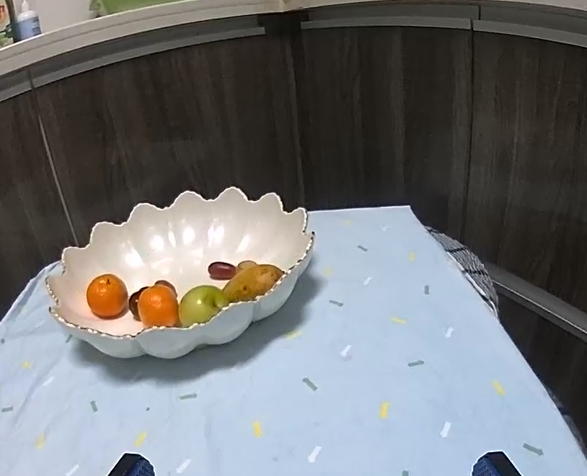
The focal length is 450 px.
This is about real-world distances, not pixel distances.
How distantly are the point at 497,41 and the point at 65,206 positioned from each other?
24.63 inches

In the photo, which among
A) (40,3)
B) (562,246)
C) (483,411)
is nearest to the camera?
(483,411)

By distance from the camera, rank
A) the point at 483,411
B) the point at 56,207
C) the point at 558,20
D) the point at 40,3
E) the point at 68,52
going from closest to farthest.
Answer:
the point at 483,411 < the point at 558,20 < the point at 68,52 < the point at 56,207 < the point at 40,3

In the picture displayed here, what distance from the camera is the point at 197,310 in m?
0.38

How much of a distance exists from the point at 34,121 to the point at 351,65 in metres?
0.47

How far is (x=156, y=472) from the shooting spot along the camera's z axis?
273 mm

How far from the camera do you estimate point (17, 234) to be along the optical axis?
58.8 cm

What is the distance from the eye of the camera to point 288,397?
328 millimetres

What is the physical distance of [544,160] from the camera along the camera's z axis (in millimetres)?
439

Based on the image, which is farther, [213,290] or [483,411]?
[213,290]

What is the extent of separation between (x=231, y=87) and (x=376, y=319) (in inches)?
19.62

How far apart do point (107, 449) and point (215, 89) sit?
22.96 inches

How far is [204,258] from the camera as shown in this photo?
529 mm

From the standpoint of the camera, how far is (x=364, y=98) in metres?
0.65

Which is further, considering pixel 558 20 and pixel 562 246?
pixel 562 246

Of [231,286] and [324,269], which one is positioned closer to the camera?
[231,286]

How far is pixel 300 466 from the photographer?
269 mm

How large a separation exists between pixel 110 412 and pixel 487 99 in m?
0.51

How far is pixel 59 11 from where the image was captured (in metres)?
0.91

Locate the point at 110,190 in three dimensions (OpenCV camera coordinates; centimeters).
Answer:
(-28.6, -8.5, 66.2)

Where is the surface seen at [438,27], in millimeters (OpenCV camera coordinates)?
(173, -273, 494)

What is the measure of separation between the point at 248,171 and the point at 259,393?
0.53 m

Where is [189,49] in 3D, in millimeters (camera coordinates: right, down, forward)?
(-165, -309, 658)
